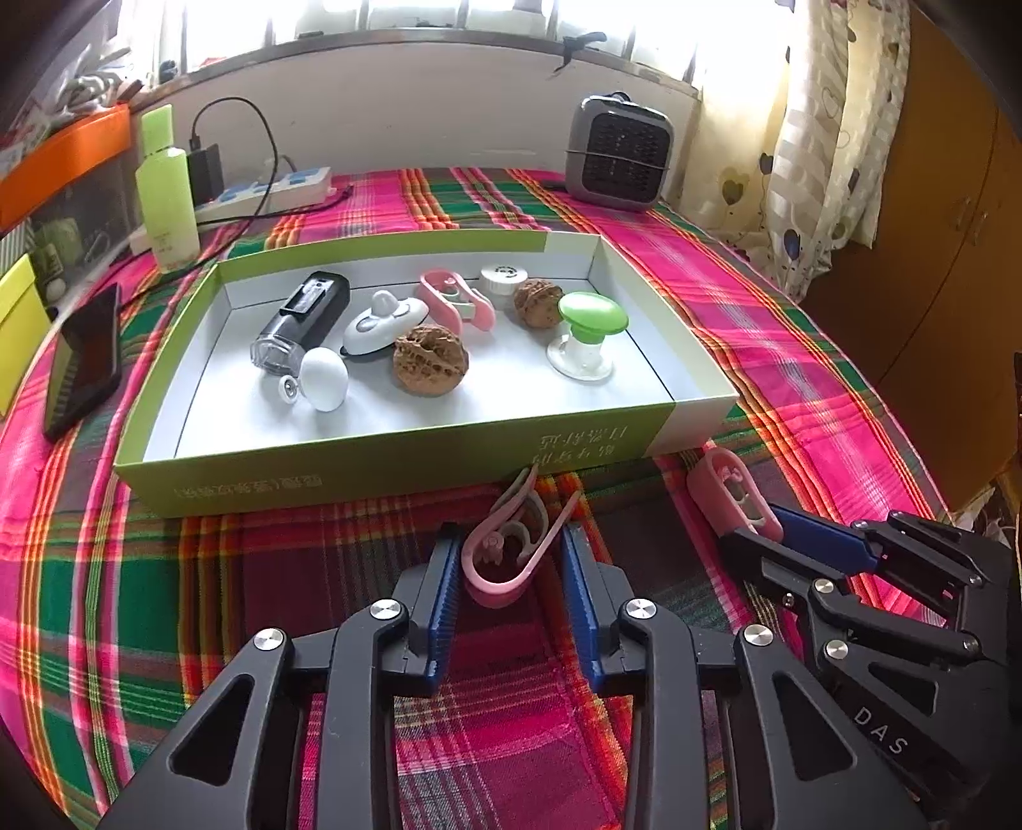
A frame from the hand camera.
Comparing how far the green-walled tray and the green-topped knob are from the camera, the nearer is the green-walled tray.
Of the walnut and the pink clip, the one in front from the camera's view is the pink clip.
The estimated distance from the walnut seen at column 428, row 363 to the green-topped knob seen at column 591, row 318 is 7.3 centimetres.
In reality, the walnut is 3.1 centimetres wide.
